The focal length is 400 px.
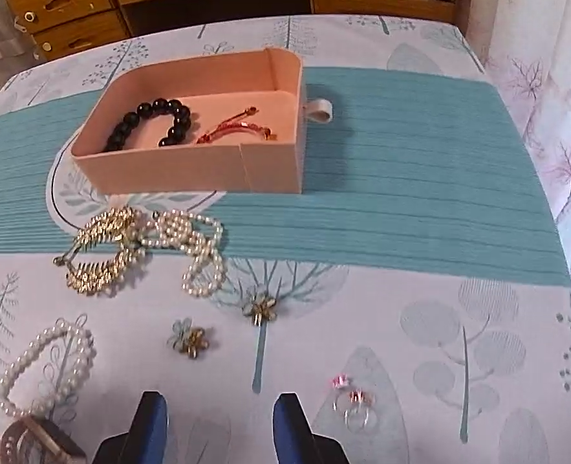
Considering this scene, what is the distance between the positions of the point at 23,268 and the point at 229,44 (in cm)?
33.6

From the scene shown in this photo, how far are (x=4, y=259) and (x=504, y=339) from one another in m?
0.391

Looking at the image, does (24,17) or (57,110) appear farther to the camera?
(24,17)

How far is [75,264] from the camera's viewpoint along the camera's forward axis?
0.271 meters

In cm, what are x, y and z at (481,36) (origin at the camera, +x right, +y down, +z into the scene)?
(39.7, -40.0, 65.2)

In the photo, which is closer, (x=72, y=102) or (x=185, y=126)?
(x=185, y=126)

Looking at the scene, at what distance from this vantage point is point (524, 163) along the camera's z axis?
0.296 metres

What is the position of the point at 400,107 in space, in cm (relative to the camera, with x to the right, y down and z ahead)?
(10.6, -11.6, 34.1)

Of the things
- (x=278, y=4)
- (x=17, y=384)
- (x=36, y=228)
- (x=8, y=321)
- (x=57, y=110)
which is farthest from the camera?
(x=278, y=4)

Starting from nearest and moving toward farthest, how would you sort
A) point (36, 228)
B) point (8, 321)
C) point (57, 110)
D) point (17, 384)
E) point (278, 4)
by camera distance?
point (17, 384), point (8, 321), point (36, 228), point (57, 110), point (278, 4)

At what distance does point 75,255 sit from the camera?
0.276 metres

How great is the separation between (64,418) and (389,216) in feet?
0.838

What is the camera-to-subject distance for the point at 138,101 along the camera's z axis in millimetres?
360

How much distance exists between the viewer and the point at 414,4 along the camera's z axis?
0.802 m

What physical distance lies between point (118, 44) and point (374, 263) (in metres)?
0.475

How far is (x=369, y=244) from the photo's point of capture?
0.258 meters

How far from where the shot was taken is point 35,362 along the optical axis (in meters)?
0.225

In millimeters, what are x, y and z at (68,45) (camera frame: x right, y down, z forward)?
(-620, -612, 997)

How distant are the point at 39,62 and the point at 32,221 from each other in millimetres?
1107

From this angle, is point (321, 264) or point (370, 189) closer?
point (321, 264)

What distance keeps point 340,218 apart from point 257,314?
8.9 centimetres

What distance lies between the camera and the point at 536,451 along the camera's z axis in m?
0.171

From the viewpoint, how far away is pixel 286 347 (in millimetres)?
222
